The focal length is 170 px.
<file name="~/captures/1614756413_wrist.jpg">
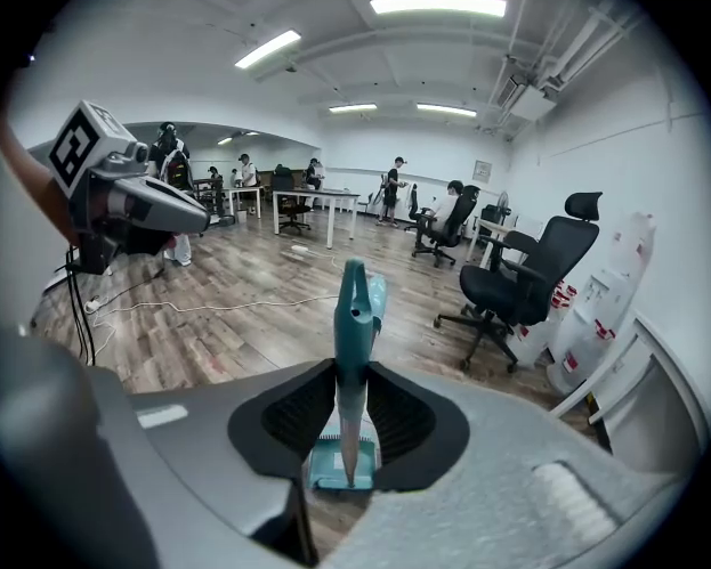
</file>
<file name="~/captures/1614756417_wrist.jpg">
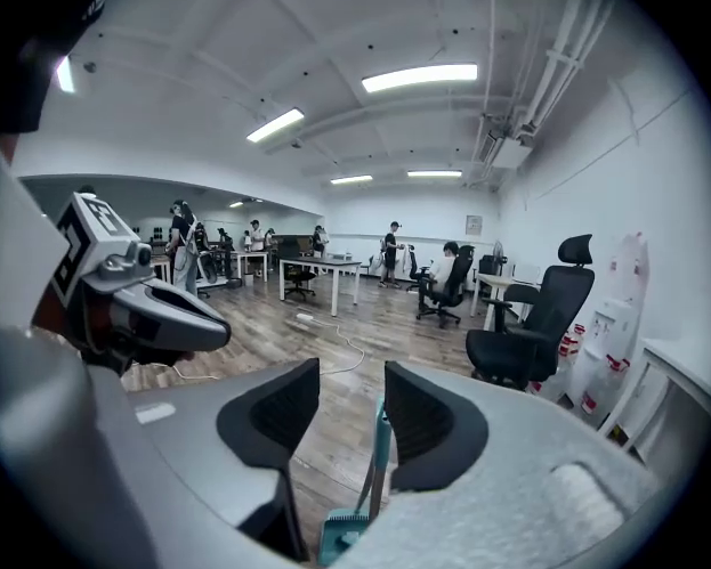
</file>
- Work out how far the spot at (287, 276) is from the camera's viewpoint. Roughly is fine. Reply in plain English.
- The z-distance from the camera to the spot at (287, 276) is 3.0 m.
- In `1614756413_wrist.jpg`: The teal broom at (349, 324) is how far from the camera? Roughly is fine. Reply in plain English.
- The photo places the teal broom at (349, 324) at a depth of 0.1 m.
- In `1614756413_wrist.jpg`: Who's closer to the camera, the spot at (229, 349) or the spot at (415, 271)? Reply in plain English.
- Checking the spot at (229, 349) against the spot at (415, 271), the one with less depth is the spot at (229, 349).
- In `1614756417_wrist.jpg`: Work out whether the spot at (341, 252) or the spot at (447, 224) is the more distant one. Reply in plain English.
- Between the spot at (447, 224) and the spot at (341, 252), the one that lies farther from the camera is the spot at (341, 252).
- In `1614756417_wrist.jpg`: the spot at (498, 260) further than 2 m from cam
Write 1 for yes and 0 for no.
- 1
